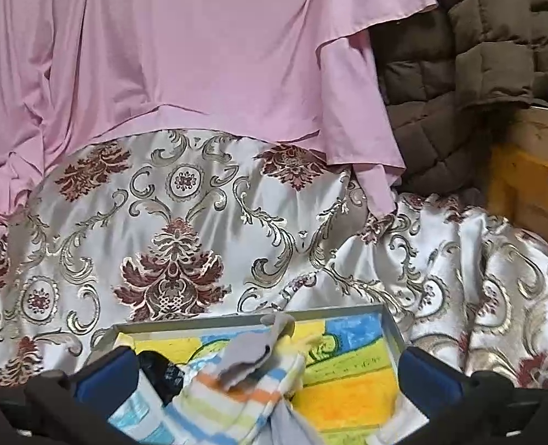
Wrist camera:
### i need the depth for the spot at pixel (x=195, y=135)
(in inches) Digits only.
29.3

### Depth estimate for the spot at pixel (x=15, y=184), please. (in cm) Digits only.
81.0

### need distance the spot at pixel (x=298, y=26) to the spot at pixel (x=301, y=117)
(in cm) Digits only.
24.4

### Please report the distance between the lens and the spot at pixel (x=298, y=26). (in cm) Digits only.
94.0

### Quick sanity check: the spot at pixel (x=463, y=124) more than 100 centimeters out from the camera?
No

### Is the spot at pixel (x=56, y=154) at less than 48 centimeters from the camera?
No

